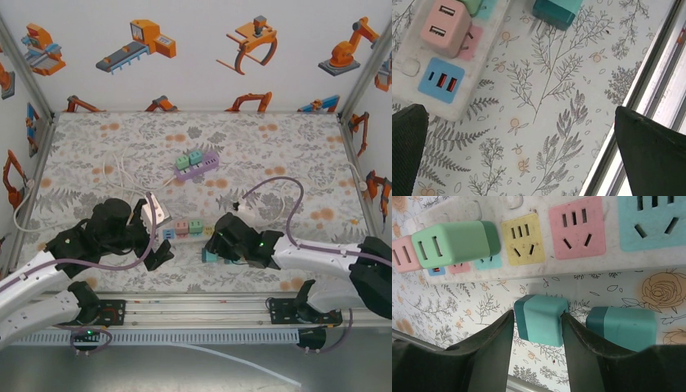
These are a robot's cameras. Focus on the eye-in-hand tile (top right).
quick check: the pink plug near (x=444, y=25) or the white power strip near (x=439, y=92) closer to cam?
The pink plug.

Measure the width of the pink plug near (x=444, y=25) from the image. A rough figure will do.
35 mm.

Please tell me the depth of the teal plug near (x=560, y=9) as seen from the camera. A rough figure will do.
295 mm.

